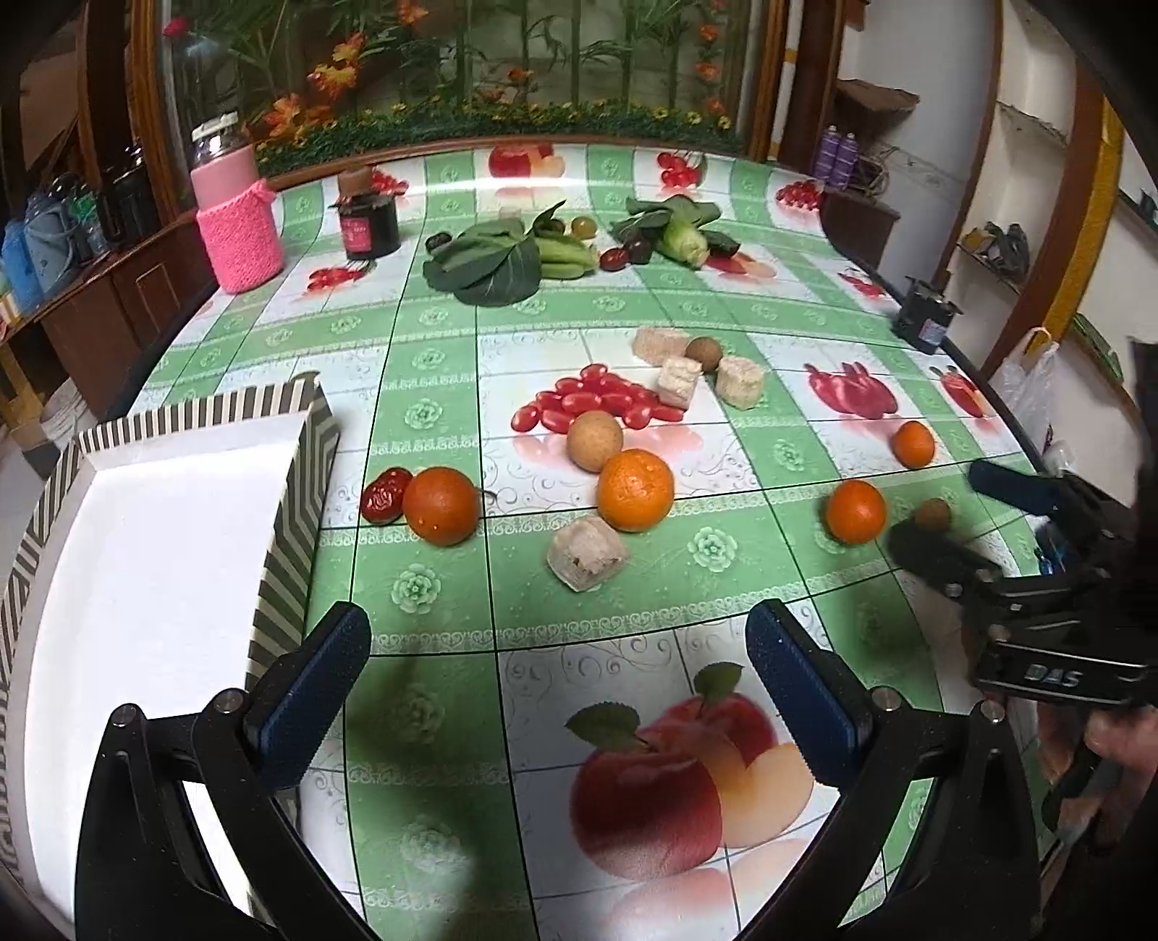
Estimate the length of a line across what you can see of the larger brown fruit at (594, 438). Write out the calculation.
True span ≈ 2.8 cm
Edge pixels: (571, 462), (615, 418)
Span in pixels = √((615 − 571)² + (462 − 418)²) = 62 px
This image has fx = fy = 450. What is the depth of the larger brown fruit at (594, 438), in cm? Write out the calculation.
Depth = focal length × true span ÷ span in pixels = 450 × 2.8 ÷ 62 = 20.3 cm
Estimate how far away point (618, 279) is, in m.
0.341
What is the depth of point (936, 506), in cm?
18.1
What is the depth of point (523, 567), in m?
0.177
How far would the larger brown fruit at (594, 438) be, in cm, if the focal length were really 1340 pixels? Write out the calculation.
Depth = focal length × true span ÷ span in pixels = 1340 × 2.8 ÷ 62 = 60.5 cm
